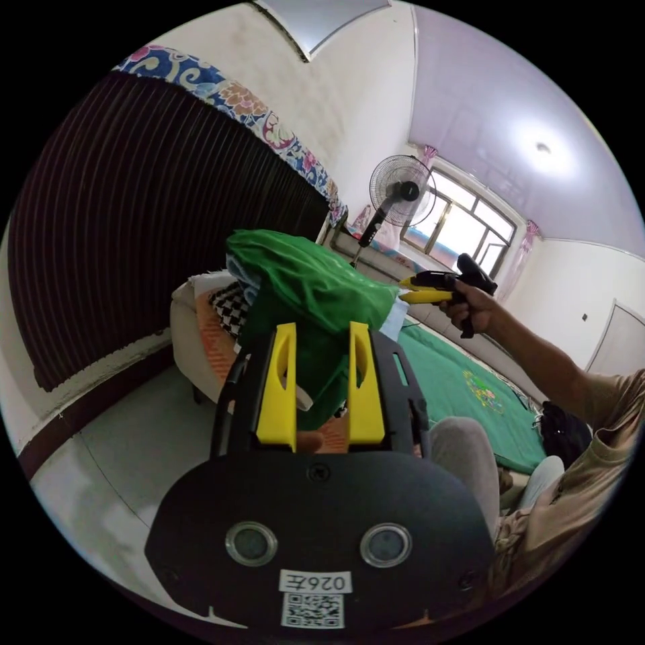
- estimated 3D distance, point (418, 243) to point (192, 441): 15.1 feet
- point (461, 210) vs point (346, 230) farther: Point (461, 210)
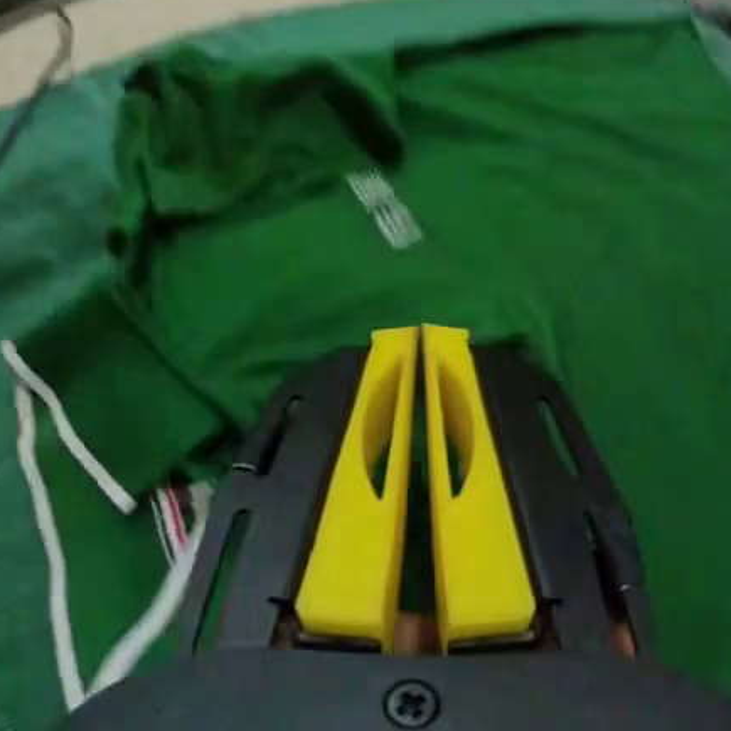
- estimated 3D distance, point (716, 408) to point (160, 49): 2.0 feet
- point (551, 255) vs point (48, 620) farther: Point (551, 255)
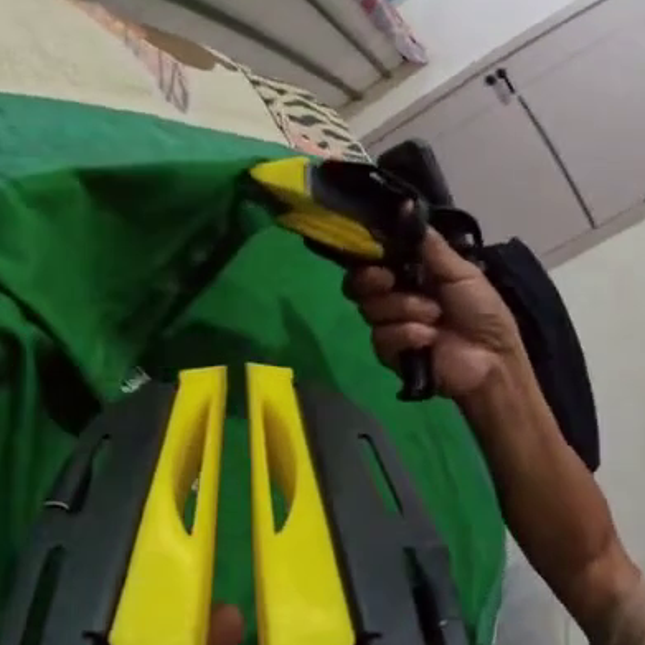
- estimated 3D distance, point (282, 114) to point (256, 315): 2.2 feet
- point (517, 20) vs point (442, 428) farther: Point (517, 20)
